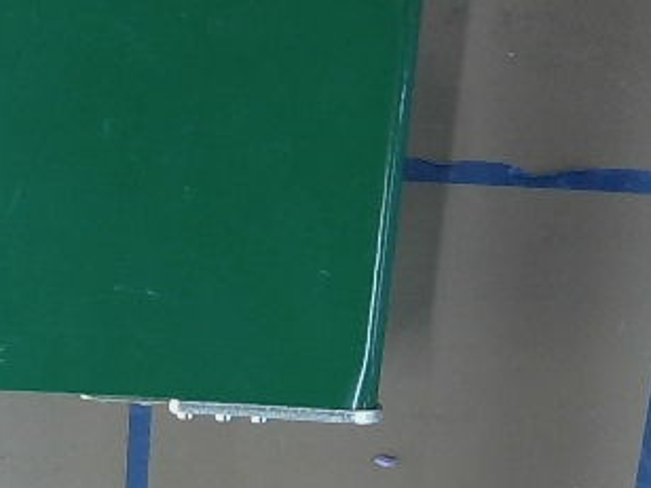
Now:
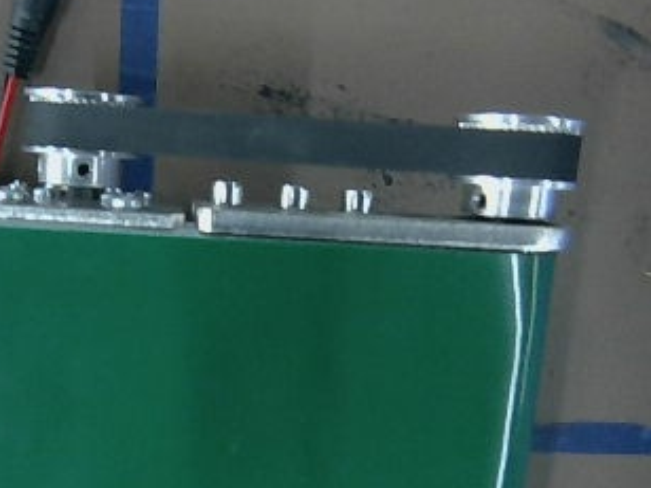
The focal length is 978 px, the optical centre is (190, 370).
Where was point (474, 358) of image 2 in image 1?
[371, 61]
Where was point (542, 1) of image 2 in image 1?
out of view
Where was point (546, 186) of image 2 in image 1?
out of view
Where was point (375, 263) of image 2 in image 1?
out of view
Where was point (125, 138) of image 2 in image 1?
out of view
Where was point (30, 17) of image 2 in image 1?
out of view
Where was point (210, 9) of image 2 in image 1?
out of view
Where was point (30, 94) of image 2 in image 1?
out of view
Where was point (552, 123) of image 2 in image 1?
out of view
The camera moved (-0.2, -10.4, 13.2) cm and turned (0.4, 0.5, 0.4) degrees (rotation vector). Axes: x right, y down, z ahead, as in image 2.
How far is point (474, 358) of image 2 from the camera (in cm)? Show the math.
Same point in image 1: (371, 61)
Lens distortion: small
Without the rotation = (371, 61) rotated by (-0.4, -0.5, -0.4) degrees = (360, 68)
Parallax in y = 68 - 358 = -290 px
Pixels from centre = 68 - 370 = -302 px
Depth = (focal length * move down - pixels from centre * move ahead) / parallax = (978 * (-10.4) - (-302) * 13.2) / (-290) = (-10171.2 - (-3986.4)) / (-290) = -6184.8 / (-290) = 21.3 cm
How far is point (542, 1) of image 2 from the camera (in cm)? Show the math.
Same point in image 1: out of view, so can't triangulate
Depth: about 26.6 cm
